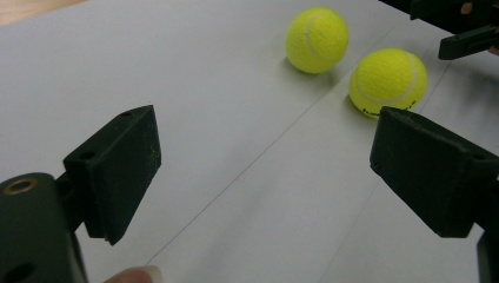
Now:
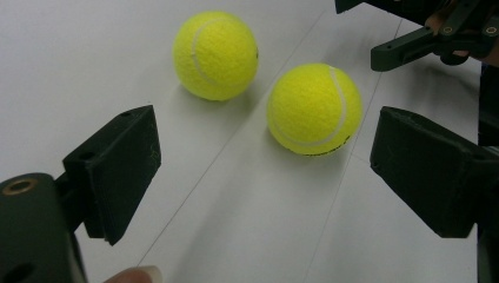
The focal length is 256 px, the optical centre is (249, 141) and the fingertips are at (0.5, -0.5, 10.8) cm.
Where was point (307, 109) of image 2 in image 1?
[386, 74]
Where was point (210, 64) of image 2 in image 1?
[317, 40]
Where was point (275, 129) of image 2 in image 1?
[358, 91]
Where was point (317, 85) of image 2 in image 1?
[396, 59]
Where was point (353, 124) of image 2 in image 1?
[420, 91]
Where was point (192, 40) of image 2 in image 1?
[307, 23]
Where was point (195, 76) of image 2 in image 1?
[304, 48]
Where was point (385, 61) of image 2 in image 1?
[451, 51]
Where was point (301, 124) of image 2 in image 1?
[380, 85]
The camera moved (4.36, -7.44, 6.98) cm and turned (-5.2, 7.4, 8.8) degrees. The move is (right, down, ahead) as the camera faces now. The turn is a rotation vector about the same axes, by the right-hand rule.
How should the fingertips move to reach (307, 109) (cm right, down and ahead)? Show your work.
Same point in image 1: (386, 74)
Lens distortion: small
Corrected for the turn = (386, 74) rotated by (5.2, -7.4, -8.8) degrees = (337, 36)
Disparity in y = 36 - 109 = -73 px
Pixels from centre = 36 - 141 = -105 px
Depth = (focal length * move down - pixels from centre * move ahead) / disparity = (256 * (-7.44) - (-105) * 6.98) / (-73) = (-1904.64 - (-732.9)) / (-73) = -1171.74 / (-73) = 16.1 cm
Right of the camera = (x - centre x) * depth / focal length = (307 - 249) * 16.1 / 256 = 3.6 cm
Down from the camera = (y - centre y) * depth / focal length = (109 - 141) * 16.1 / 256 = -2.0 cm
Offset = (right, down, depth) - fingertips = (3.6, -2.0, 16.1) - (0.5, -0.5, 10.8) = (3.1, -1.5, 5.3) cm
Is that point where the fingertips would close? no
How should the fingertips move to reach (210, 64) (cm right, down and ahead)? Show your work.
Same point in image 1: (317, 40)
Lens distortion: small
Corrected for the turn = (317, 40) rotated by (5.2, -7.4, -8.8) degrees = (267, 8)
Disparity in x = 267 - 210 = 57 px
Pixels from centre = 267 - 249 = 18 px
Depth = (focal length * move right - pixels from centre * move ahead) / disparity = (256 * 4.36 - 18 * 6.98) / 57 = (1116.16 - 125.64) / 57 = 990.52 / 57 = 17.4 cm
Right of the camera = (x - centre x) * depth / focal length = (210 - 249) * 17.4 / 256 = -2.7 cm
Down from the camera = (y - centre y) * depth / focal length = (64 - 141) * 17.4 / 256 = -5.2 cm
Offset = (right, down, depth) - fingertips = (-2.7, -5.2, 17.4) - (0.5, -0.5, 10.8) = (-3.2, -4.7, 6.6) cm
Is that point where the fingertips would close? no
